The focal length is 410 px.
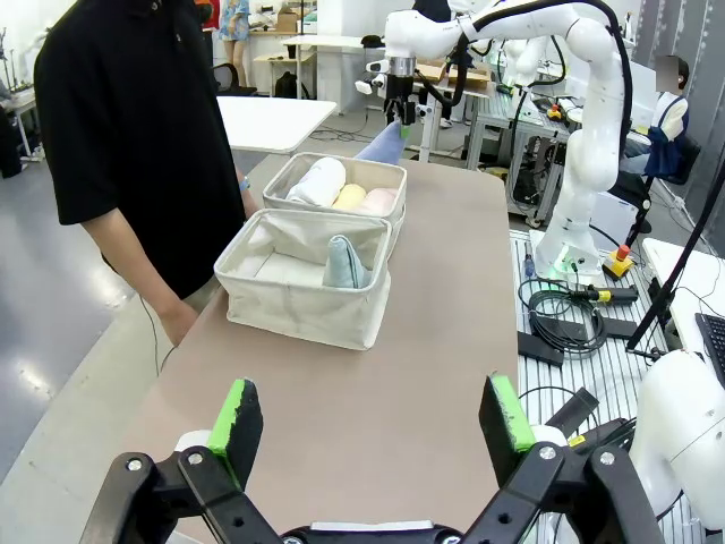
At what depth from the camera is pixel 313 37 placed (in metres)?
3.395

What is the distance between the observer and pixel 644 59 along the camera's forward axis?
3.546m

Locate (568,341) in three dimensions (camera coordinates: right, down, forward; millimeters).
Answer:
(500, 156, 899)

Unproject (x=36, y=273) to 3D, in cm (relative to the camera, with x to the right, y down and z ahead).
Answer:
(-211.1, -2.2, 207.9)

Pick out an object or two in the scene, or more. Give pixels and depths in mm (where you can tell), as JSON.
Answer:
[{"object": "pale grey-green cone towel", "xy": [343, 261], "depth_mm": 612}, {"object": "pale pink roll", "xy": [378, 202]}]

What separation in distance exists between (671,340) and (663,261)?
0.302 metres

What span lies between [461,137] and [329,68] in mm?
1517

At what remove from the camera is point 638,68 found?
6.235 feet

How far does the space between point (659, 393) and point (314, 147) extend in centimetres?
363.9

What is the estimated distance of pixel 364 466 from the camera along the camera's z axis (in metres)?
0.541

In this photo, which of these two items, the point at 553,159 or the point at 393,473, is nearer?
the point at 393,473

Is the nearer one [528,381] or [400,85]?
[528,381]

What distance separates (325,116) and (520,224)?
1677 mm

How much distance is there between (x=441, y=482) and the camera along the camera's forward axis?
526 mm

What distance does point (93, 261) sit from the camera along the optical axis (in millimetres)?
2186

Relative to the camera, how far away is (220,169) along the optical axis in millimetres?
846

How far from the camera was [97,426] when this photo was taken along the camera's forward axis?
138.3 cm

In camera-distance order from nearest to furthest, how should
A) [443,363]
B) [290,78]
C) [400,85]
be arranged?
1. [443,363]
2. [400,85]
3. [290,78]
